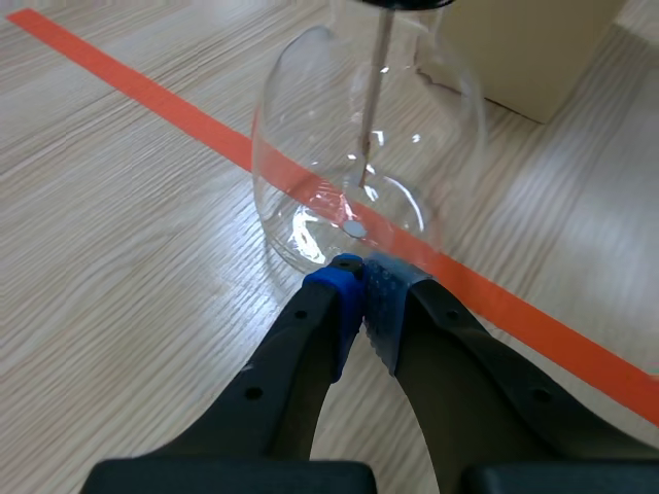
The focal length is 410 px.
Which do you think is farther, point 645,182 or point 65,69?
point 65,69

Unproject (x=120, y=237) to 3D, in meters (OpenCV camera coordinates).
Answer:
(-0.103, -0.009, 0.196)

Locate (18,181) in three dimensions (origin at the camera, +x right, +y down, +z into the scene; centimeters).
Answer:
(-16.6, -3.9, 21.2)

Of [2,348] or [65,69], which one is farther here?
[65,69]

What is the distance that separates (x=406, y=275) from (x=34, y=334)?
6.18 inches

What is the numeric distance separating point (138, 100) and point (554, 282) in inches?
10.26

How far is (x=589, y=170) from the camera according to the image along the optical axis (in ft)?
0.79

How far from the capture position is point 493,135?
0.833 ft

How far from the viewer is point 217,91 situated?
10.22 inches

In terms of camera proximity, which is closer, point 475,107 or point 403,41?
point 403,41

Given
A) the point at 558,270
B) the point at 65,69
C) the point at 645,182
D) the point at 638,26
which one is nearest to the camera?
the point at 558,270

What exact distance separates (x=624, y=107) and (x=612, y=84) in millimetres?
26

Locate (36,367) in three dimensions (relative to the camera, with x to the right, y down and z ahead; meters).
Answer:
(-0.119, 0.045, 0.161)

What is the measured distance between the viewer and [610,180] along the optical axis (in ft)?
0.78

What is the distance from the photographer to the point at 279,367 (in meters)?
0.09

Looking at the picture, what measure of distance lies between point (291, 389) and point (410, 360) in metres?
0.05

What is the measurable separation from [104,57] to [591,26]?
0.30m

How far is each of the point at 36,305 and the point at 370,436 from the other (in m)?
0.15

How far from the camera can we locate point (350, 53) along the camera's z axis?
124mm

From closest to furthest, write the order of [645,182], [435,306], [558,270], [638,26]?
1. [435,306]
2. [558,270]
3. [645,182]
4. [638,26]

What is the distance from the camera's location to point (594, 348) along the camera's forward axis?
179 mm

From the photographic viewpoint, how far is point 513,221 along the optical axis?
0.22m

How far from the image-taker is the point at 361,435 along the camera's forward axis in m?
0.15
